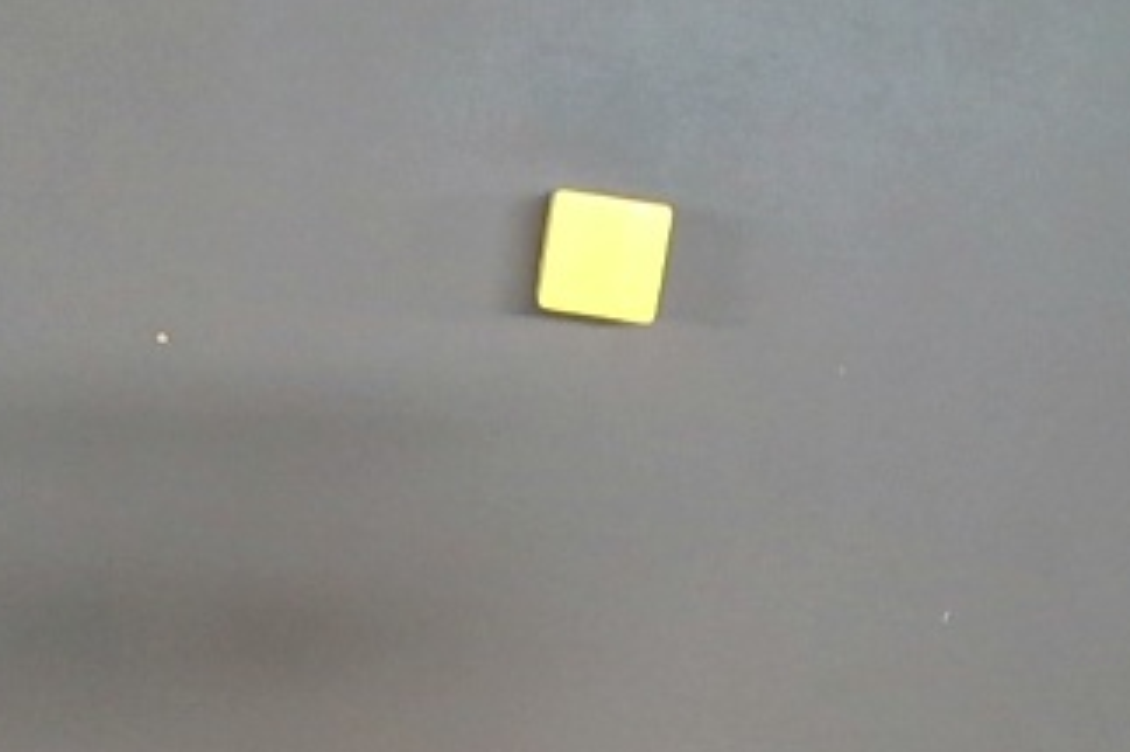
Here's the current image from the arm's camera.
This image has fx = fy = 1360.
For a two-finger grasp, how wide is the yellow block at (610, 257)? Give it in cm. I'd estimate 5.4cm.
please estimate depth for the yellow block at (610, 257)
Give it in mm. Around 564mm.
